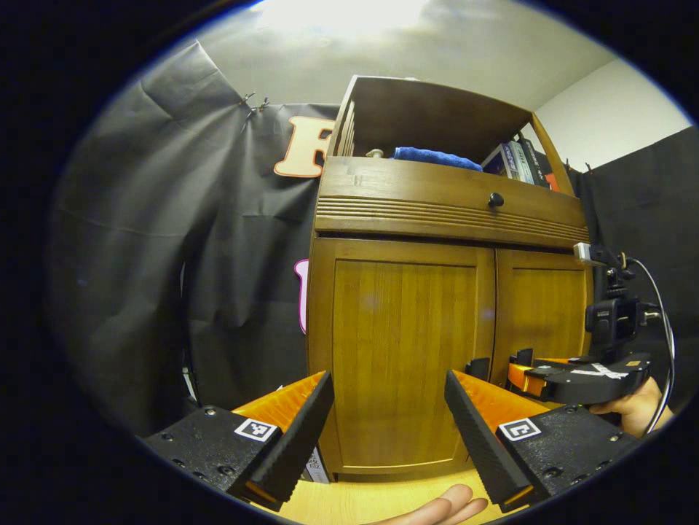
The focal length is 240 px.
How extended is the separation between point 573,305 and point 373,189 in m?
0.435

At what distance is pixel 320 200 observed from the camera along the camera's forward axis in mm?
319

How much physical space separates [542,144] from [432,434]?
0.825m

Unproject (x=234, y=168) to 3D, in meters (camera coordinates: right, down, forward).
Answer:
(-0.410, -0.356, 0.669)

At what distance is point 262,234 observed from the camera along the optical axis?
69.3 cm

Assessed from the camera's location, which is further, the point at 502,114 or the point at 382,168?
the point at 502,114

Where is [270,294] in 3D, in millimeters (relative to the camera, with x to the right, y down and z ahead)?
(-248, 109, 689)

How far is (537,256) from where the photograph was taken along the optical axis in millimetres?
294

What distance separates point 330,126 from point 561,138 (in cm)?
167.8

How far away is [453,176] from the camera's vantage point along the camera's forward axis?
1.073 feet

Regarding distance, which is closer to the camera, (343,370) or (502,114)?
(343,370)

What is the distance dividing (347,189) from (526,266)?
12.33 inches

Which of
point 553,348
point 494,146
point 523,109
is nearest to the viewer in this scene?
point 553,348

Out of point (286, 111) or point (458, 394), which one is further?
point (286, 111)

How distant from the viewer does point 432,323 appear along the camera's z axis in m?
0.287

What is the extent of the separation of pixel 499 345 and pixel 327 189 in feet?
1.210

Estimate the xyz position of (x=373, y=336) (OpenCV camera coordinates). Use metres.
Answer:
(0.029, 0.108, 0.285)

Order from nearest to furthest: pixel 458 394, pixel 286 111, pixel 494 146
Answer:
pixel 458 394 → pixel 494 146 → pixel 286 111

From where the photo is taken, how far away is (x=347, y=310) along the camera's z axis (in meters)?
0.292

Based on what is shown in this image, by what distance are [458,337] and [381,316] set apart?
115 millimetres

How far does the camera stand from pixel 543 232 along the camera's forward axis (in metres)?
0.294

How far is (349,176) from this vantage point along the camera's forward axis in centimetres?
32.9

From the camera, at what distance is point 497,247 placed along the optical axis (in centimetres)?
30.4
